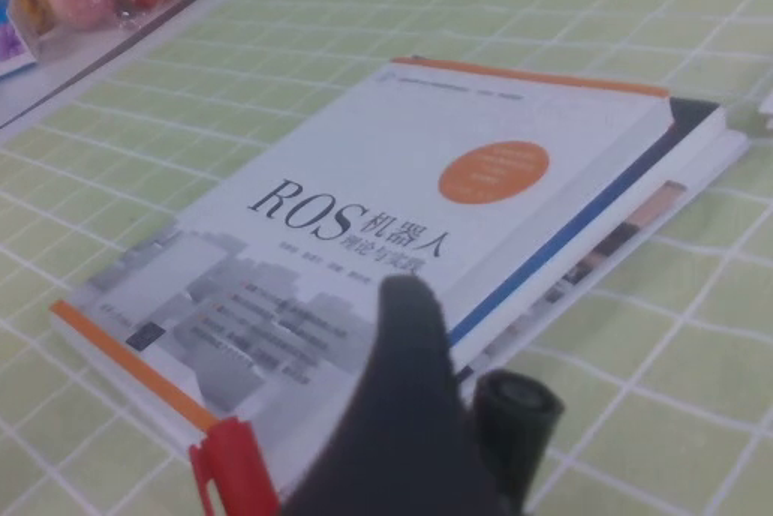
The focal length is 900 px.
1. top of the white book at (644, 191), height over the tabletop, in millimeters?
Roughly 18 mm.
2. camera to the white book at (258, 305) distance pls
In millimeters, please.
Roughly 402 mm.
